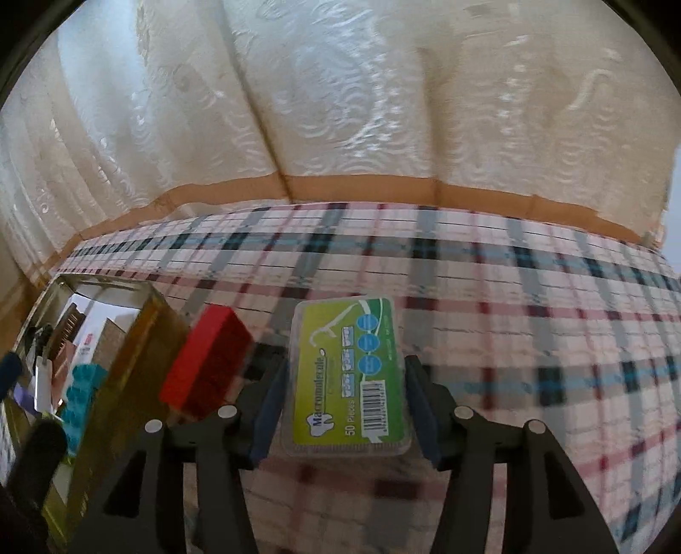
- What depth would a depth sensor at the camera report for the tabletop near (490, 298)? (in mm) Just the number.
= 152
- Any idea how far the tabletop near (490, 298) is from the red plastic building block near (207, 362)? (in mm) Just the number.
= 171
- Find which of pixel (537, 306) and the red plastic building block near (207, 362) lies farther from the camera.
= pixel (537, 306)
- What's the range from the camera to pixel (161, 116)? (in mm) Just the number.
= 194
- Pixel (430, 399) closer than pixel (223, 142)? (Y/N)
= Y
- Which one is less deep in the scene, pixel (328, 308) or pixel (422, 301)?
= pixel (328, 308)
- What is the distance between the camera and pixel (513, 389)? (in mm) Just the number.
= 111
